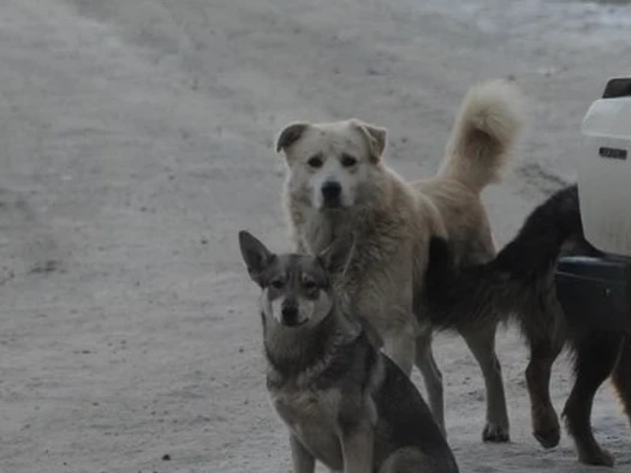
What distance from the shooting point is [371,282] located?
66.5 ft

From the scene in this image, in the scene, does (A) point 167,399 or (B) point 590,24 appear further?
(B) point 590,24

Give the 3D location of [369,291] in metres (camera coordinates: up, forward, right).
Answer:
(-0.24, 20.27, 0.24)

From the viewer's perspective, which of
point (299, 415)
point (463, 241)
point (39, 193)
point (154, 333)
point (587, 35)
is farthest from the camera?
point (587, 35)

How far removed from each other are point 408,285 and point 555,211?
1329 millimetres

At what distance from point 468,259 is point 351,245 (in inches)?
114

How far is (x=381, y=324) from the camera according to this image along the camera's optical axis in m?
20.2

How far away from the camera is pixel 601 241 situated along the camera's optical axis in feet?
60.2

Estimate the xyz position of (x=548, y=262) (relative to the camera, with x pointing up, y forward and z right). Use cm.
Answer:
(-11, 1930, 98)

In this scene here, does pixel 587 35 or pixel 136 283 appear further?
pixel 587 35

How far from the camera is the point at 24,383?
23.7 m

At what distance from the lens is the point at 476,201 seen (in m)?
22.0

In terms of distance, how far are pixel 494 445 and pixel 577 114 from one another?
15170mm

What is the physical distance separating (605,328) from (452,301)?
5.27 ft

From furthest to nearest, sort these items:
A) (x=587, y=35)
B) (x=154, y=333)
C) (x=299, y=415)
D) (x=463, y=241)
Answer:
(x=587, y=35) → (x=154, y=333) → (x=463, y=241) → (x=299, y=415)

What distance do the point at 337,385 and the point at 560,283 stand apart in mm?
1641

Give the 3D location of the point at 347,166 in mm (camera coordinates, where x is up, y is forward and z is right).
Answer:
(318, 20688, 147)

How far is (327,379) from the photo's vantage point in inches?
686

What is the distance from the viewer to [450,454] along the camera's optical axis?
58.6 feet

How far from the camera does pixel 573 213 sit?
756 inches

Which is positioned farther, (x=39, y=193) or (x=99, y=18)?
(x=99, y=18)

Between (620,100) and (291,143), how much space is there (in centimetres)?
287

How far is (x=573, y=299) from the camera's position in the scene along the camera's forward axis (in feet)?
61.3
